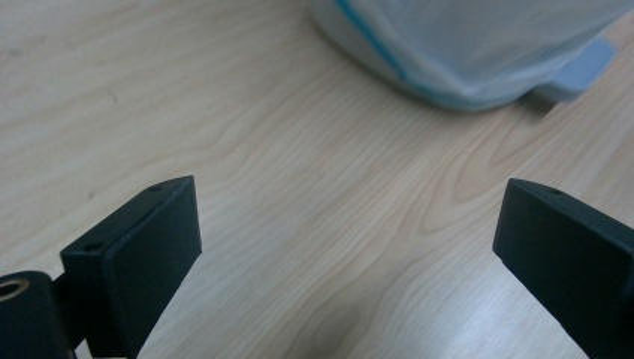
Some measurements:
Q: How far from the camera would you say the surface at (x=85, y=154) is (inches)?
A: It's roughly 7.2 inches from the lens.
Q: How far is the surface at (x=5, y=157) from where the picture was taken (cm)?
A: 17.9 centimetres or so.
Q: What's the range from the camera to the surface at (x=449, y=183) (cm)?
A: Roughly 18.5 centimetres.
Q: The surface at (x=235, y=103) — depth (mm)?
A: It's about 207 millimetres away.
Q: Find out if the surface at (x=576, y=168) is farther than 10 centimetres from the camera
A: Yes.
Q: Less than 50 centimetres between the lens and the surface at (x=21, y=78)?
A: Yes.
